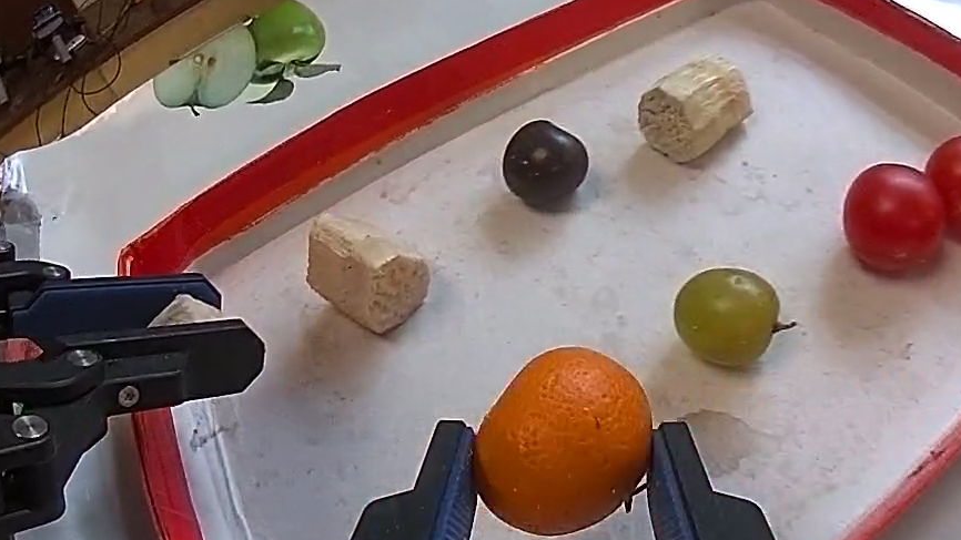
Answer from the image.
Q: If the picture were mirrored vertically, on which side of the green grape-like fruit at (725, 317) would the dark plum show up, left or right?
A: left
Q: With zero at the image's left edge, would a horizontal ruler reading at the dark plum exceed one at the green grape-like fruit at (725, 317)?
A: no
